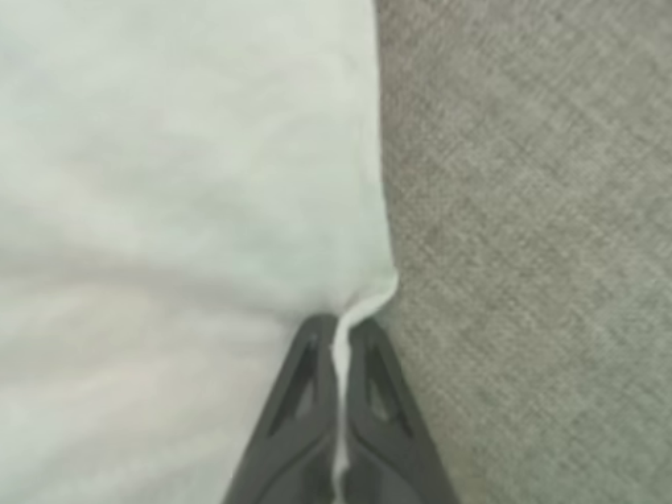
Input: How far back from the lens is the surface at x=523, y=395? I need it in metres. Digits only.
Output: 0.10
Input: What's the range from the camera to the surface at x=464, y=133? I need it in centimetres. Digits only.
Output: 10
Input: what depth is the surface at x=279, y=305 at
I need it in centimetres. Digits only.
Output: 10
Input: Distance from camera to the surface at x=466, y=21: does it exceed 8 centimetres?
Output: yes
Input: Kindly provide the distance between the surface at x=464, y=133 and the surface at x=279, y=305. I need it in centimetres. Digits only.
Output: 4
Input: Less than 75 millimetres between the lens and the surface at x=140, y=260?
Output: no
